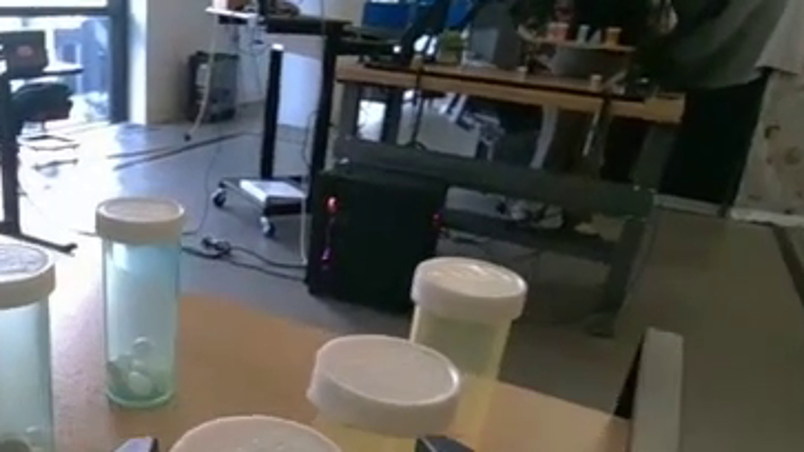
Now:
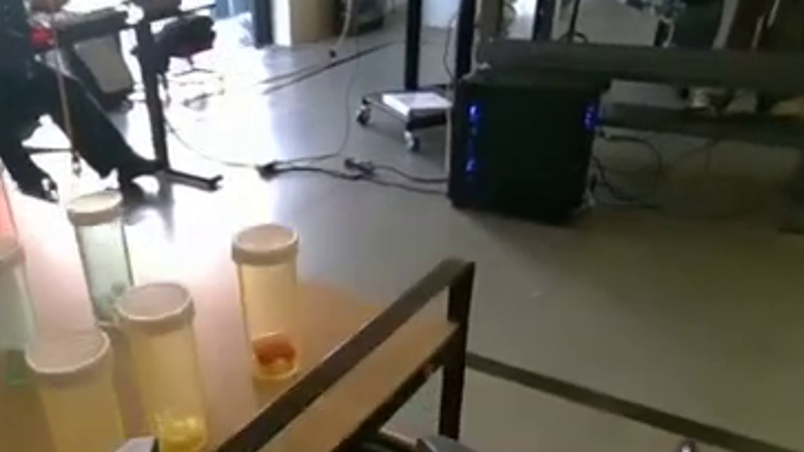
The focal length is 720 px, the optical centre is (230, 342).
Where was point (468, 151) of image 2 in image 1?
[325, 240]
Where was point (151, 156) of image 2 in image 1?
[0, 217]
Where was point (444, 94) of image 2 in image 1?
[298, 185]
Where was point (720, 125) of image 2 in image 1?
[542, 237]
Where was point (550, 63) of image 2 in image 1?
[399, 165]
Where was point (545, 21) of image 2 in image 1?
[392, 127]
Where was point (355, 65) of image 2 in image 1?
[211, 150]
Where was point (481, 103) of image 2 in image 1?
[340, 195]
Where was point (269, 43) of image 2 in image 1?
[124, 120]
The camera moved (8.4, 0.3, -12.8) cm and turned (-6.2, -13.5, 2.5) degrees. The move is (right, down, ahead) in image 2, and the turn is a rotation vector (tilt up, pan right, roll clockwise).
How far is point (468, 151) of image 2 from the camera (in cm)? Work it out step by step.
Same point in image 1: (325, 240)
Lens distortion: small
Without the rotation = (325, 240) rotated by (6.2, 13.5, -2.5) degrees = (504, 141)
Disparity in x = 504 − 468 = 36 px
Pixels from centre = 504 − 230 = 274 px
Depth = (focal length × move right − pixels from centre × move ahead) ÷ disparity = (720 × 8.4 − 274 × (-12.8)) ÷ 36 = (6048 − (-3507.2)) ÷ 36 = 9555.2 ÷ 36 = 265.4 cm
